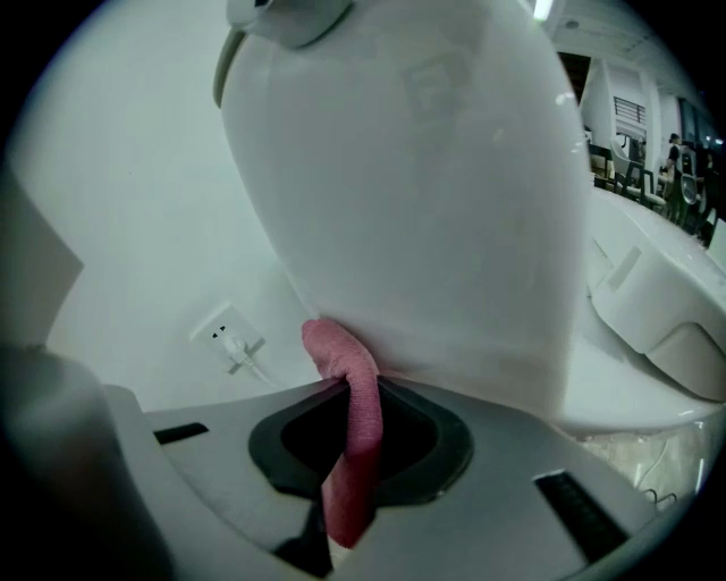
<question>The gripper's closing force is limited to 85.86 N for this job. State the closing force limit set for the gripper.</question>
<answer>The closing force limit is 85.86 N.</answer>
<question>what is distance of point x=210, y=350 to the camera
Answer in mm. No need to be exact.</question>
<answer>198</answer>
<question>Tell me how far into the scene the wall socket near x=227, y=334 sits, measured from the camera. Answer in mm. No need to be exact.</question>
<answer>214</answer>
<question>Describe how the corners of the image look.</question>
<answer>Dark, with rounded vignetting</answer>
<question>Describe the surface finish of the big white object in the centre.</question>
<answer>Smooth and glossy</answer>
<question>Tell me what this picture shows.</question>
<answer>A fisheye view shows a pink fabric-like item at a grey gripper, in front of glossy white objects and a wall socket, with a room and people in the background.</answer>
